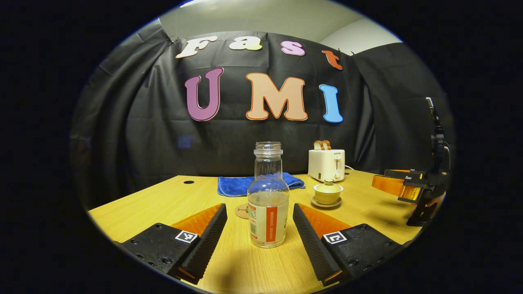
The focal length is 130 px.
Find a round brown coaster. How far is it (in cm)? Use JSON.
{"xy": [242, 209], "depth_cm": 32.7}
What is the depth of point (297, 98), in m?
0.673
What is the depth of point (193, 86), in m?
0.622
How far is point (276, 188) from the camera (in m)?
0.170
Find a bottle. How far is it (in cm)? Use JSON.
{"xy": [267, 191], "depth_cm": 16.7}
